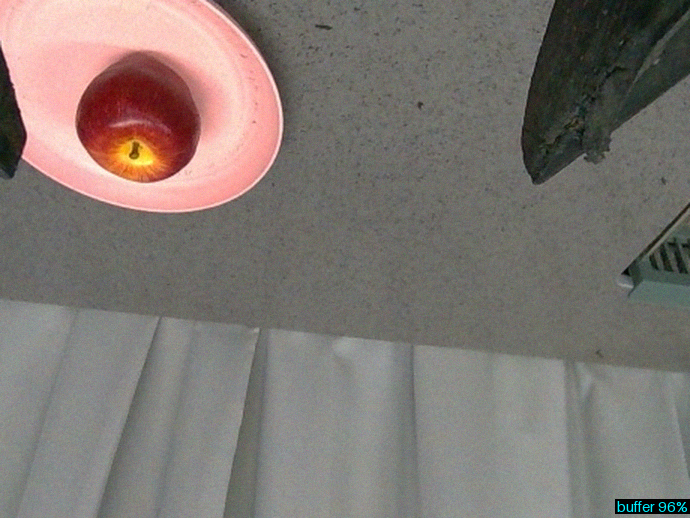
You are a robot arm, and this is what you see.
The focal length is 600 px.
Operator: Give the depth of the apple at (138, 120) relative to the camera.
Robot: It's roughly 38.4 centimeters from the lens.
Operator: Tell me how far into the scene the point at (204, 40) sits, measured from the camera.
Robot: Around 40.9 centimeters.
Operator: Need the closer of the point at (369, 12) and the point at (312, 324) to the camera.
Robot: The point at (369, 12).
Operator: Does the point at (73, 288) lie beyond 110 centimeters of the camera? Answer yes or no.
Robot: no
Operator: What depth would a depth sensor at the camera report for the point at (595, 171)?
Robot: 51.4 centimeters from the camera.
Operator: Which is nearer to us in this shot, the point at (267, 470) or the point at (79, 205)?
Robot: The nearer one is the point at (79, 205).
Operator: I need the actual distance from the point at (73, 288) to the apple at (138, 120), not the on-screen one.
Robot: It comes to 39.5 centimeters.
